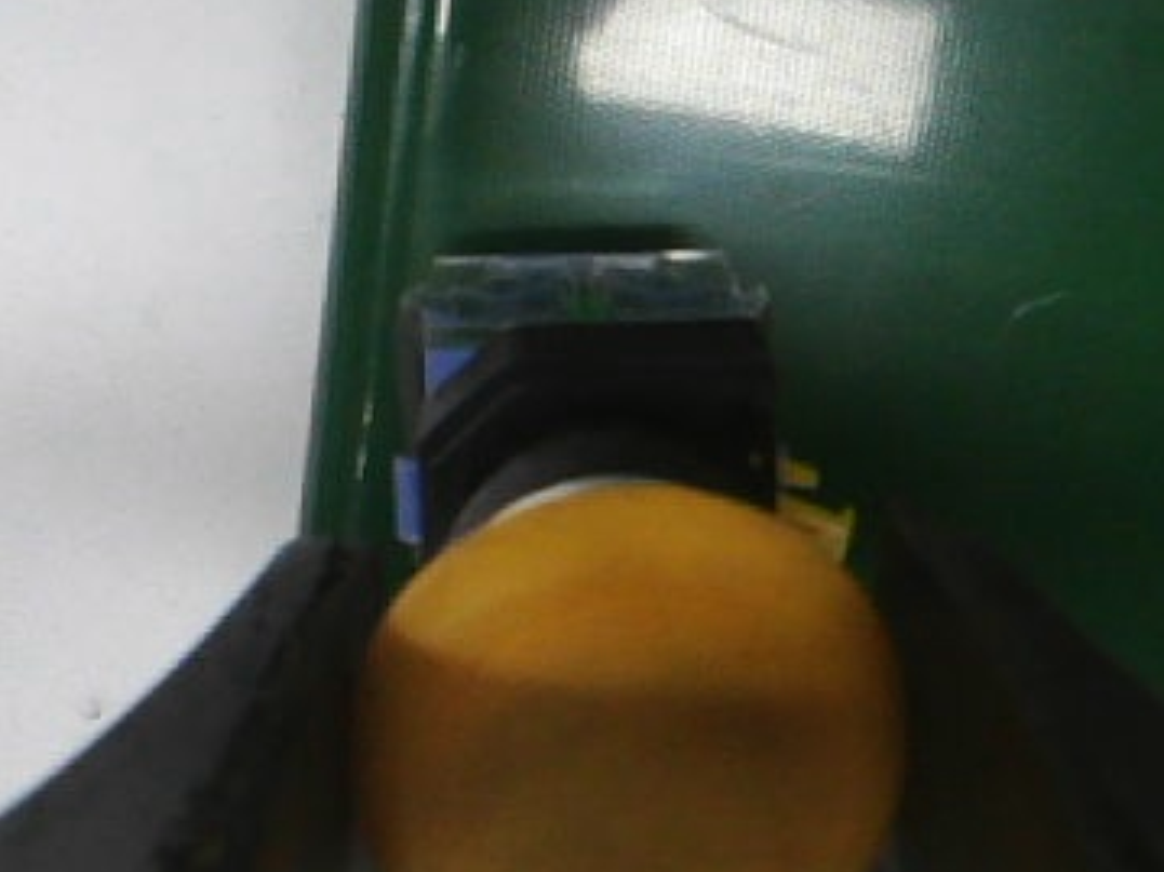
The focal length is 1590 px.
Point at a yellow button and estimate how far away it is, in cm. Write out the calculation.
Location: (630, 695)
Edge pixels: (358, 740), (902, 740)
Size in the image = 902 - 358 = 544 px
Actual size ≈ 3.8 cm
Depth = focal length · actual size / size in the image = 1590 · 3.8 / 544 = 11.1 cm
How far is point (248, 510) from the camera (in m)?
0.266
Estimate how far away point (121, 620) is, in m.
0.268
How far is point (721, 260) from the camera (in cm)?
18.7
